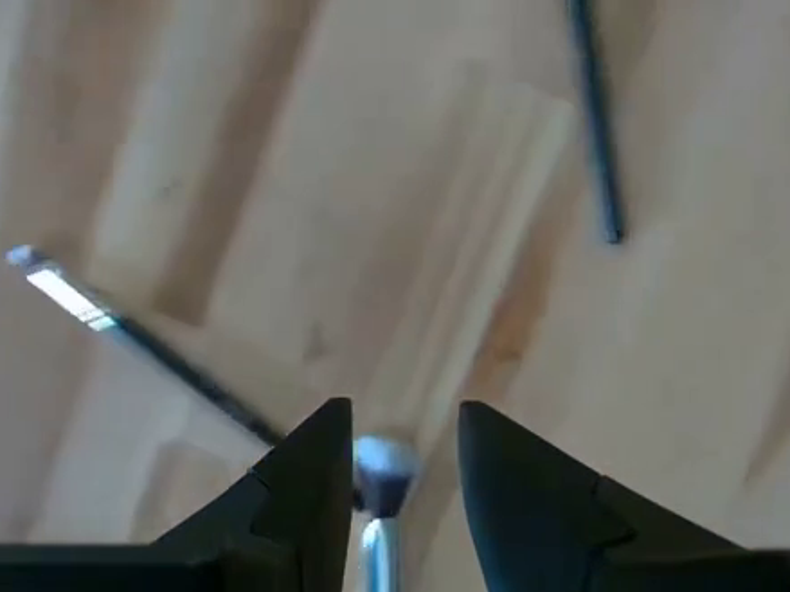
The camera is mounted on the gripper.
If the end effector should aim straight at the silvery ferrule at pixel (x=380, y=522), what in-plane move is needed (cm)? Answer in JSON. Use signs: + is right and down.
=> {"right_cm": -0.4, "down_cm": 7.5}
Distance the end effector must still advance to come level with the silvery ferrule at pixel (x=380, y=522) (cm)? Answer in JSON.
=> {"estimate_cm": 6.9}
